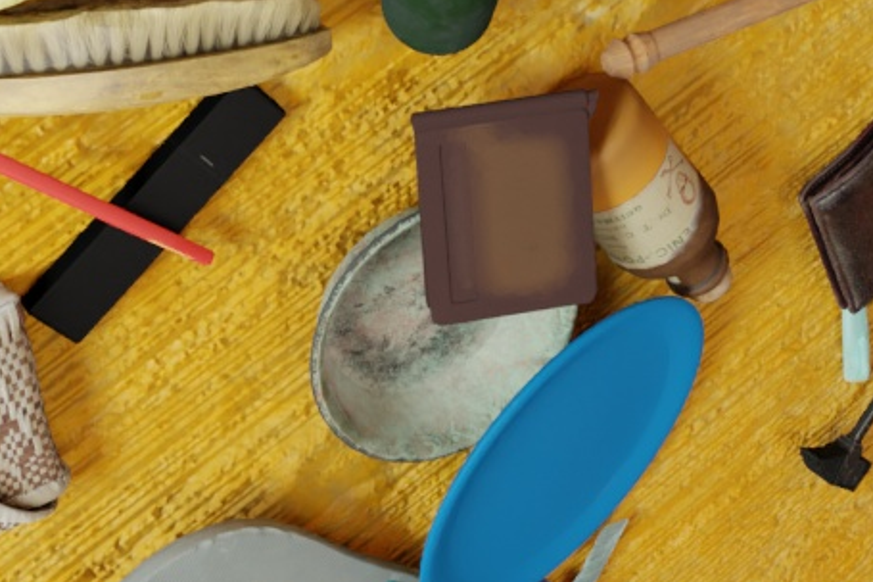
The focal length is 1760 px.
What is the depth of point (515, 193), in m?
0.863
